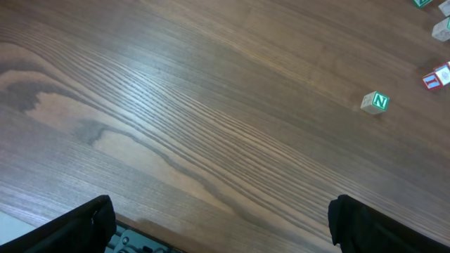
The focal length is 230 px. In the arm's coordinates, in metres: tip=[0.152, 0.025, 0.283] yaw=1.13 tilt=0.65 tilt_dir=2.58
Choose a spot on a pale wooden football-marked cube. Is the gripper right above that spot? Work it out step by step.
Pale wooden football-marked cube: pixel (375, 100)
Spot straight below the gripper: (207, 179)
Error right in the picture: about 0.300 m
Error up in the picture: about 0.142 m
Picture right, in the arm's axes = (cos(yaw), sin(yaw)) = (cos(1.13), sin(1.13)) = (0.427, 0.904)
Picture up, in the arm's axes = (-sin(yaw), cos(yaw)) = (-0.904, 0.427)
Move = error right * picture right + error up * picture up = 0.300 * (0.427, 0.904) + 0.142 * (-0.904, 0.427) = (0.000, 0.332) m
Goal = tip + move = (0.152, 0.025) + (0.000, 0.332) = (0.152, 0.357) m
Distance to move = sqrt(0.000^2 + 0.332^2) = 0.332 m
Lined up (within 0.02 m)? 0.332 >= 0.02, so no
